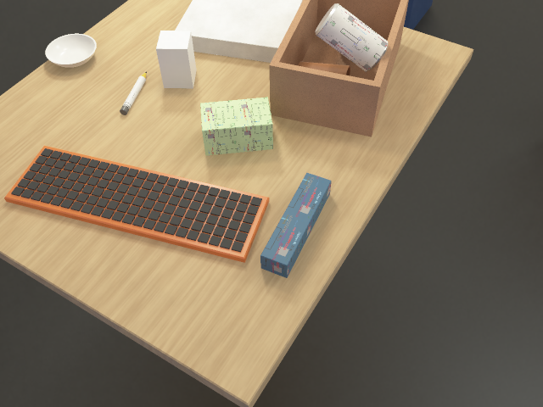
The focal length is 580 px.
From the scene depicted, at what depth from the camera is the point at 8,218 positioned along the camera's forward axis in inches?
38.28

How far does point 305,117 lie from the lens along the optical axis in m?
1.097

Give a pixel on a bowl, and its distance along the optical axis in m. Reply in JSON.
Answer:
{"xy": [71, 50], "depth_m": 1.251}

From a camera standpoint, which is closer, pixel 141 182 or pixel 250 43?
pixel 141 182

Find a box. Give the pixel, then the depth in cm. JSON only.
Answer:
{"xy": [237, 125], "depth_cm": 101.2}

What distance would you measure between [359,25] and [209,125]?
1.045ft

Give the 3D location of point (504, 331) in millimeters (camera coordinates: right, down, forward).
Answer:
(709, 389, 1754)

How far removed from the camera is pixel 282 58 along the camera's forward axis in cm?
104.9

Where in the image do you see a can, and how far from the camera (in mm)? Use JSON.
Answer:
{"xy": [351, 37], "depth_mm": 1017}

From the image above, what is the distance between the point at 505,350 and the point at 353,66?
102.9 cm

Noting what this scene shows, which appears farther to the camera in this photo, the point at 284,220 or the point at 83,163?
the point at 83,163

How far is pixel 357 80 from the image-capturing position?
99.8 cm

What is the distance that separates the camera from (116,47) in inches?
49.72

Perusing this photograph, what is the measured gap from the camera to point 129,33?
4.243 feet

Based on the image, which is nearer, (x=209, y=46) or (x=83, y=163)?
(x=83, y=163)

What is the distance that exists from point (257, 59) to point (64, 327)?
1075 mm

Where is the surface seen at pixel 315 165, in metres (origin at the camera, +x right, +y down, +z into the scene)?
(0.079, -0.068, 1.038)

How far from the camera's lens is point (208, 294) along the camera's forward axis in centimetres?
87.6

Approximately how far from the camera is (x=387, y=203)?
6.788 ft

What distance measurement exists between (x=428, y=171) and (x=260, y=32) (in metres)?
1.147
